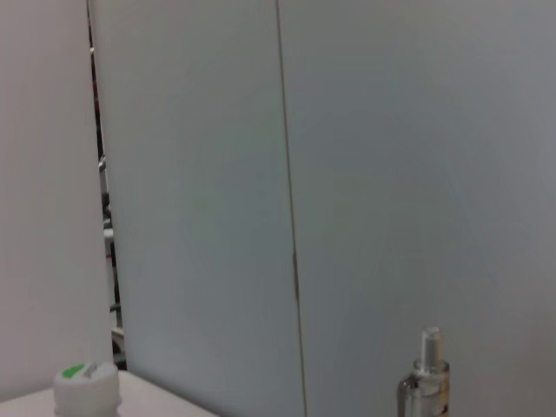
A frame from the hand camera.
the bottle cap at 85,384-the surface at 437,108 closer to camera:
the bottle cap at 85,384
nearer the camera, the surface at 102,196 or the surface at 511,38:
the surface at 511,38
more distant: the surface at 195,195 or the surface at 492,276:
the surface at 195,195
distance the bottle cap at 85,384 to the surface at 195,195:
0.379 meters
